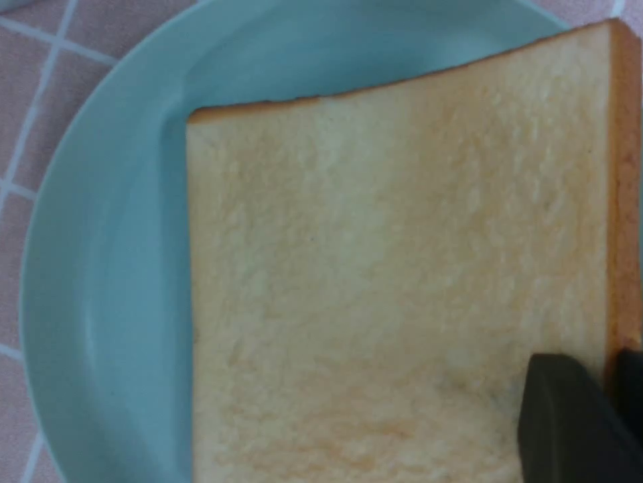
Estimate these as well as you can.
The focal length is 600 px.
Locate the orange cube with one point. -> This photo doesn't show any orange cube.
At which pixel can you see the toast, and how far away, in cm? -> column 390, row 269, 14.0 centimeters
